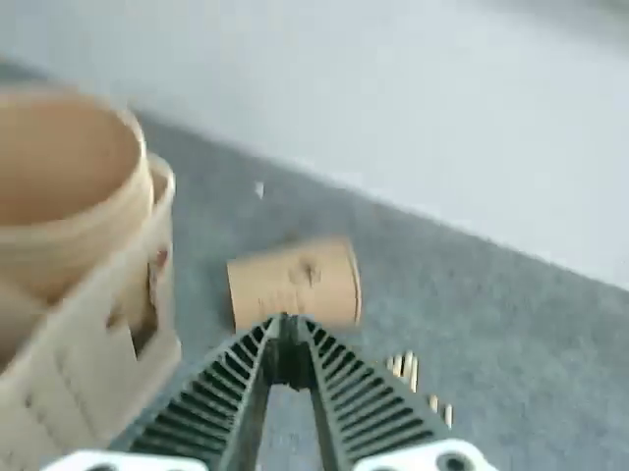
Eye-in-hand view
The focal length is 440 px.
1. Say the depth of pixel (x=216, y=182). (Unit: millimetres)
about 425 millimetres
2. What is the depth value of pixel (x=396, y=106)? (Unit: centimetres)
about 40 centimetres
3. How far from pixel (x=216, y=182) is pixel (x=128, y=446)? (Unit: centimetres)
about 36 centimetres
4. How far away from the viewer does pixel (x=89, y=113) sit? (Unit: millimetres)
about 202 millimetres
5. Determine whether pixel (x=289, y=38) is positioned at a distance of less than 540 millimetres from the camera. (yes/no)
yes
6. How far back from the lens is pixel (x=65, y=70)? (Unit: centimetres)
about 48 centimetres
